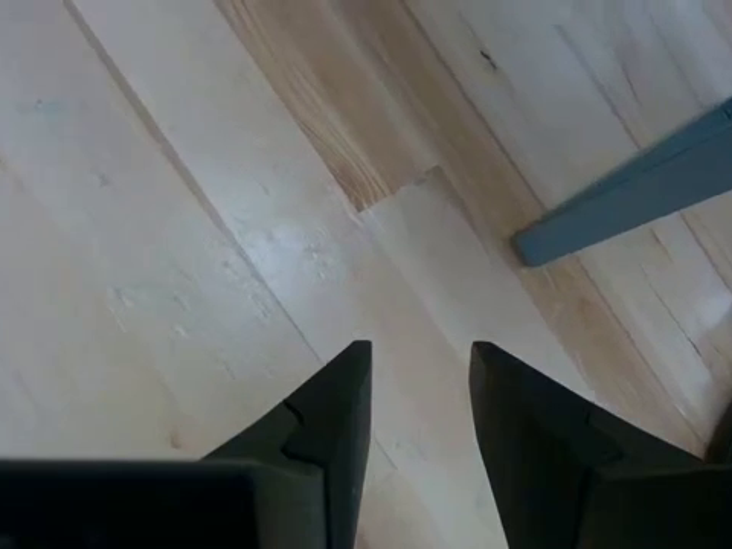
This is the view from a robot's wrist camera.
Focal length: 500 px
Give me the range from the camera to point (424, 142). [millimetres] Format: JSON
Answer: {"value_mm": 203}
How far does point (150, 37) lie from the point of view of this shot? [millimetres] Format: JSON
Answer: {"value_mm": 172}
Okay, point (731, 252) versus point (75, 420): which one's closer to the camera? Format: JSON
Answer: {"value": "point (75, 420)"}
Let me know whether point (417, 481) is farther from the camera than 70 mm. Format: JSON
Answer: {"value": true}
